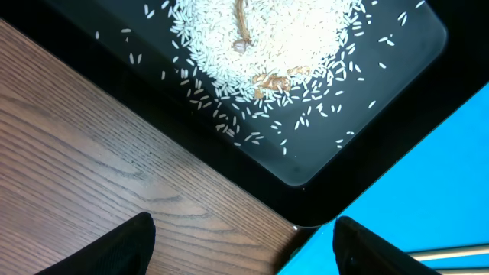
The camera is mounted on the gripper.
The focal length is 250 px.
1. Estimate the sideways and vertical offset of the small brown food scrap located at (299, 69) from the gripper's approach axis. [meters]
Shift 0.040 meters right and 0.038 meters up.
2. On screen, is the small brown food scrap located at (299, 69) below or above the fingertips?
The small brown food scrap located at (299, 69) appears above the fingertips in the picture.
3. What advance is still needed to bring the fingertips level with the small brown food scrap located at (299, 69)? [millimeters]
112 millimeters ahead.
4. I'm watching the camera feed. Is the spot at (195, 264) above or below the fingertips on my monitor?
The spot at (195, 264) appears below the fingertips in the photo.
